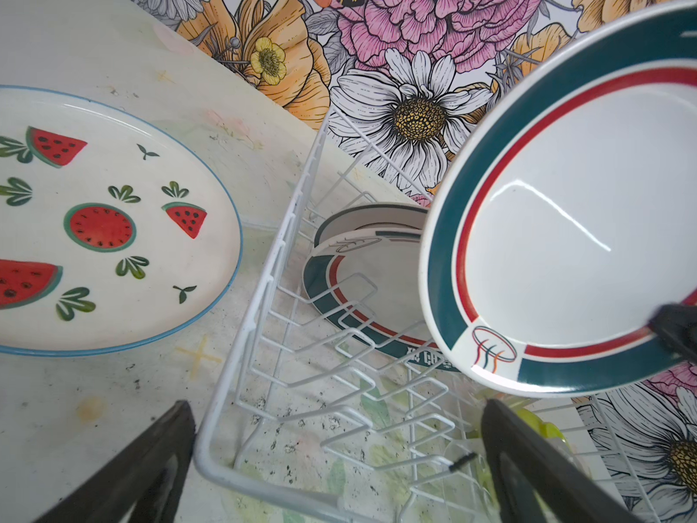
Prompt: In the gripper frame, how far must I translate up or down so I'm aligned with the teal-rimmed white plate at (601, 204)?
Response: 0.043 meters up

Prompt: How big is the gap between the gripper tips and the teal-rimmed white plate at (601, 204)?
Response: 0.156 meters

